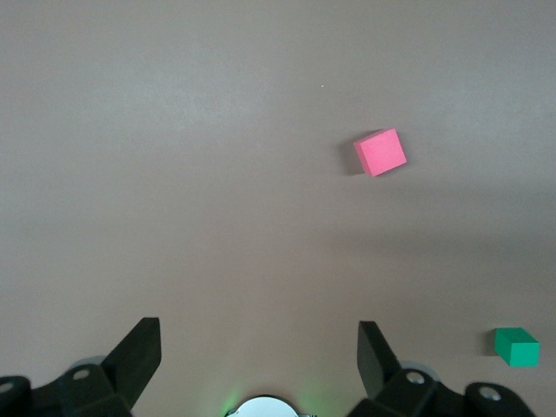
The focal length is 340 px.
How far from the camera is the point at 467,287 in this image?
644mm

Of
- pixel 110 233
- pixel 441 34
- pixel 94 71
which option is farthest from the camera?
pixel 110 233

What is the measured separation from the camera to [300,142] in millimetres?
602

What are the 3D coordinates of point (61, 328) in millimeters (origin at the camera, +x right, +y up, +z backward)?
(-466, -248, -709)

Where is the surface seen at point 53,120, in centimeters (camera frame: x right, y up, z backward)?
(-42.0, 17.0, -61.6)

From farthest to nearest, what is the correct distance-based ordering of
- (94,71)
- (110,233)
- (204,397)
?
(204,397) > (110,233) > (94,71)

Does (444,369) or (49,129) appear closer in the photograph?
(49,129)

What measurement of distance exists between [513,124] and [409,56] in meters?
0.218

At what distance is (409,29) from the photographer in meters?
0.553

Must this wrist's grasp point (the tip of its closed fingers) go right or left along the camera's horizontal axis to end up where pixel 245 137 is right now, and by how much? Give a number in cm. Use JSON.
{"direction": "left", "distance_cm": 5.3}

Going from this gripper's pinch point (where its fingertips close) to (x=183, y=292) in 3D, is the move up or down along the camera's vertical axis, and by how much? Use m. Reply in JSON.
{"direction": "down", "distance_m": 0.099}

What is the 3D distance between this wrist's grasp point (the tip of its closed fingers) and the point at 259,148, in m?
0.479

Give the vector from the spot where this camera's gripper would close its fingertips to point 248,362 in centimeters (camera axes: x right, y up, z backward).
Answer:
(-5.6, -25.3, -53.9)

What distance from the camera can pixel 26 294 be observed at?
27.37 inches

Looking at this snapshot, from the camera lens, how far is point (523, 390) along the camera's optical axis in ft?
2.245

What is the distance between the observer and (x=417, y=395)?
9.6cm

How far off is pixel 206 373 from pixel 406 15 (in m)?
0.780

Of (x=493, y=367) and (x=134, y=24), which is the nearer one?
(x=134, y=24)

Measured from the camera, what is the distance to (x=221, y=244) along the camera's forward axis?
0.650 metres

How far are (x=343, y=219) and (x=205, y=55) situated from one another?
38.0 centimetres

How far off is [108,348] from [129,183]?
0.364 metres

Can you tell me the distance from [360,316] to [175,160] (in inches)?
18.42

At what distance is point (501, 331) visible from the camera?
650 millimetres

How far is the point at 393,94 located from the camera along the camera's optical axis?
57.6 centimetres

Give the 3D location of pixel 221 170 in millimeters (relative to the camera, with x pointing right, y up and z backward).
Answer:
(-108, 76, -620)

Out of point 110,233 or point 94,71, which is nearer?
point 94,71

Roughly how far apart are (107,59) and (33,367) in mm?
671
